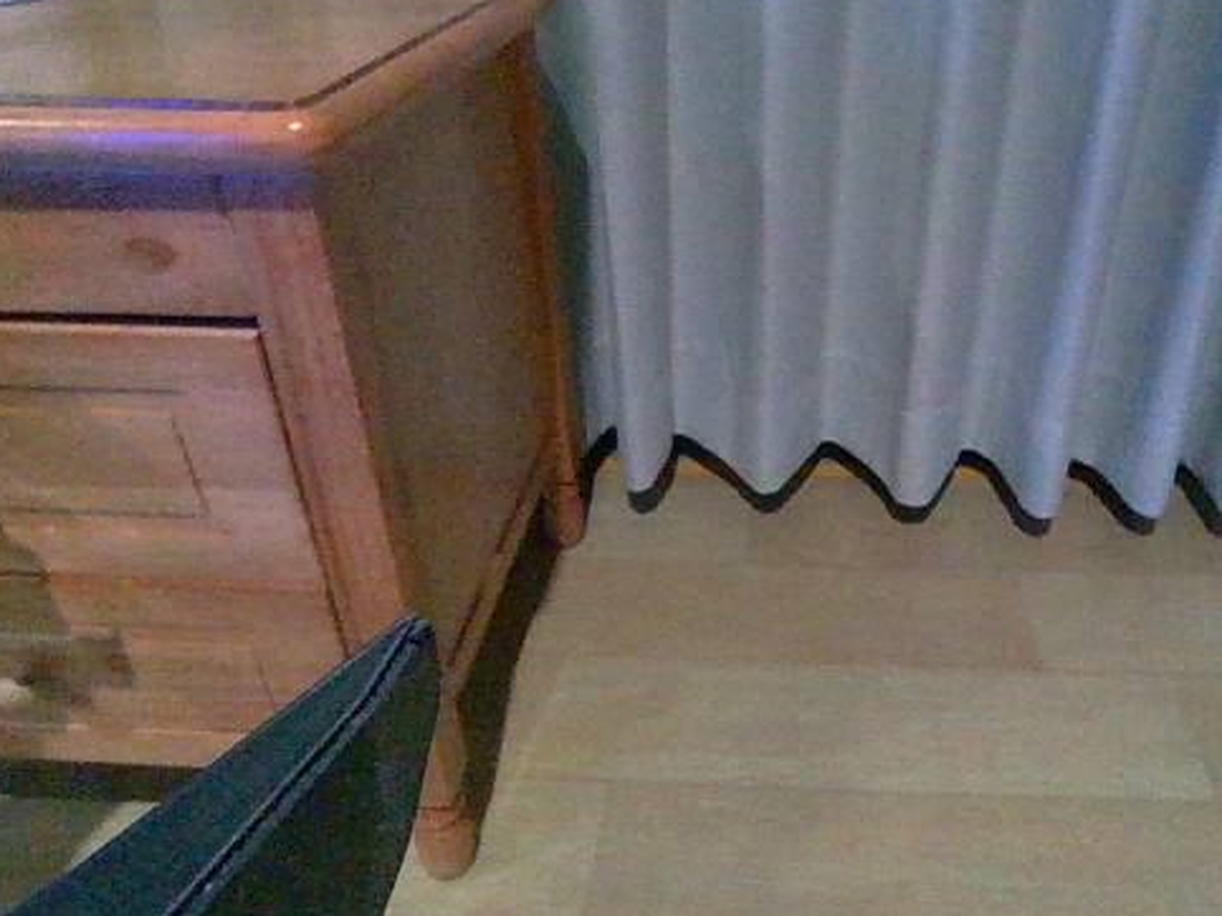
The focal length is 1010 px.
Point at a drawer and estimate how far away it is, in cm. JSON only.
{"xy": [46, 246], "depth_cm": 43.6}
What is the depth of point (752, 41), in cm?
80.3
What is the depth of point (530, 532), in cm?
101.0
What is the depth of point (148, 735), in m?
0.594
